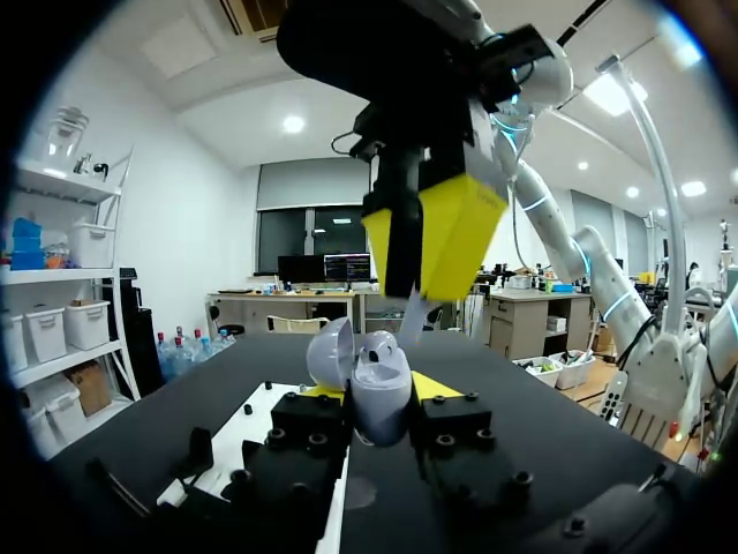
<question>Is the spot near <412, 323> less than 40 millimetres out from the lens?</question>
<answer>no</answer>
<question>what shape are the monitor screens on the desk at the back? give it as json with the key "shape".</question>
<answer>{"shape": "rectangular"}</answer>
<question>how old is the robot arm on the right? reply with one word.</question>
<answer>unknown</answer>
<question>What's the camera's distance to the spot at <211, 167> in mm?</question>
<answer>2109</answer>
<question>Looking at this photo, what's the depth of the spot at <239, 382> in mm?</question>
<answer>350</answer>
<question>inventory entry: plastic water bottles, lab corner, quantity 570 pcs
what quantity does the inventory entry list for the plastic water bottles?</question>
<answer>570 pcs</answer>
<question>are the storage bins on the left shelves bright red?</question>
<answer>no, most of the bins on those shelves are white.</answer>
